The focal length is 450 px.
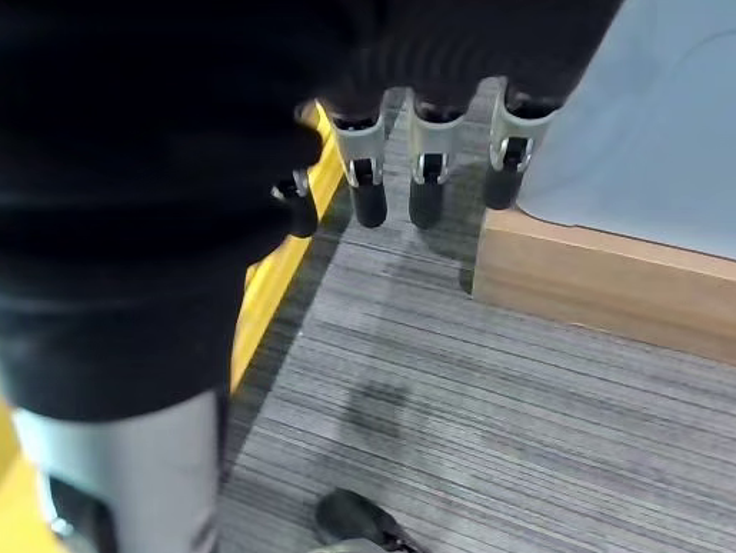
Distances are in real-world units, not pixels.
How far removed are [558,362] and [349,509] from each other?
0.332 m

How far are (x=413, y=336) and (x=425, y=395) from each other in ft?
0.283

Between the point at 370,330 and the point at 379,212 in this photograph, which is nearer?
the point at 379,212

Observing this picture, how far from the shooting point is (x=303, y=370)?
25.26 inches

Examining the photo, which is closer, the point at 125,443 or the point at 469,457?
the point at 125,443

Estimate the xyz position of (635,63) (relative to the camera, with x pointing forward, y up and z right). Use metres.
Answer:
(0.360, 0.166, 0.209)

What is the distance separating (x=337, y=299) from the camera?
2.264ft

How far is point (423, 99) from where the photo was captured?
12.2 centimetres

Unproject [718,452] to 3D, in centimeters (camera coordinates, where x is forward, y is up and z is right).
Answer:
(52.5, -21.0, 41.8)

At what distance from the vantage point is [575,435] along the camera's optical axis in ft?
1.818

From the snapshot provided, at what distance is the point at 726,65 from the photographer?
0.338 m

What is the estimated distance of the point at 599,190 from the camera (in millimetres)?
492

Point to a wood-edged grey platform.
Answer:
(653, 269)

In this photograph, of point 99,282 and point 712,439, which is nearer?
point 99,282

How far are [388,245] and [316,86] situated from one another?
26.04 inches

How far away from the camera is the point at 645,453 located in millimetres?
535

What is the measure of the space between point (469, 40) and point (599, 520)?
1.947 ft

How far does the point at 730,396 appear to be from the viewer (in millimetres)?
551
